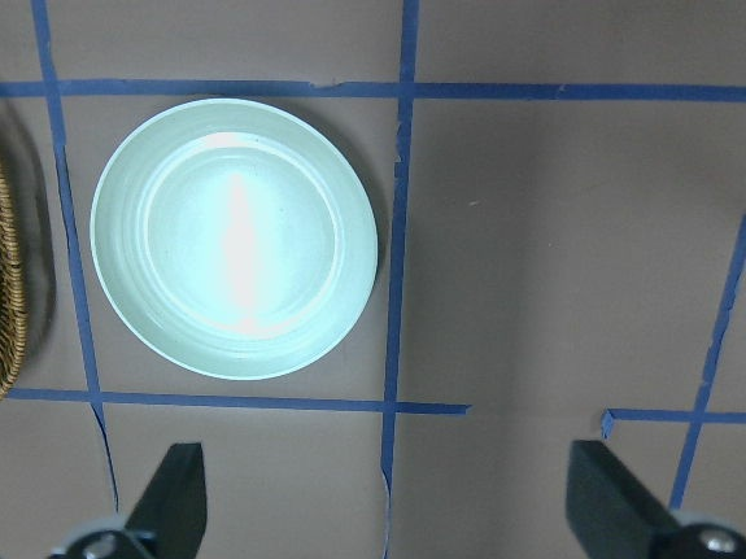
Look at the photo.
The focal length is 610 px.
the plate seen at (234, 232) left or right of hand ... Left.
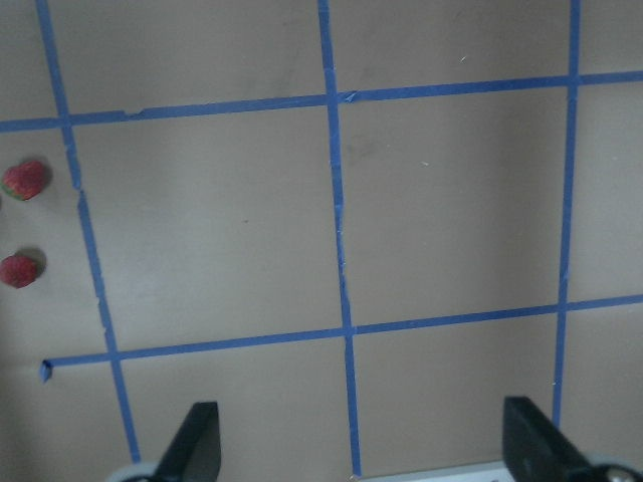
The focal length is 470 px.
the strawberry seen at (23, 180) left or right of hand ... Left.
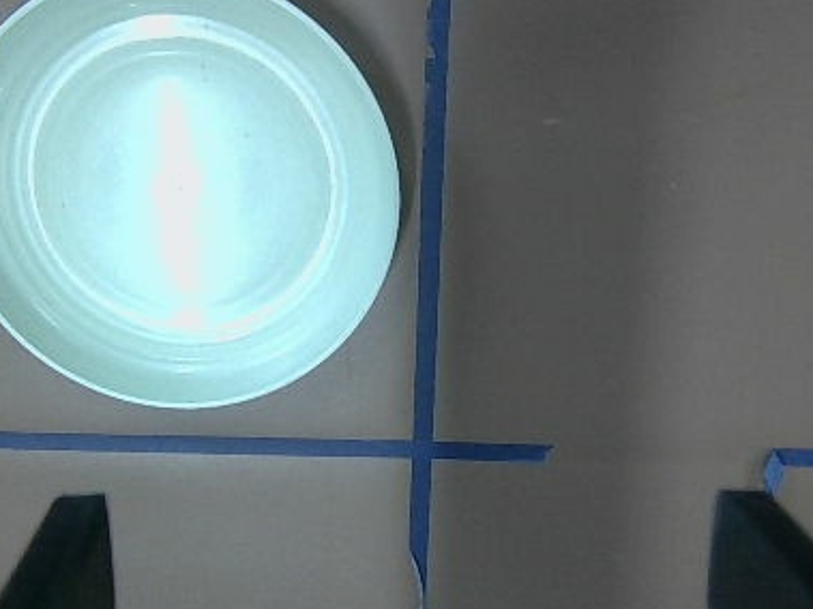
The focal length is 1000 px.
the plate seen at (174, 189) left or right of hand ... Left.
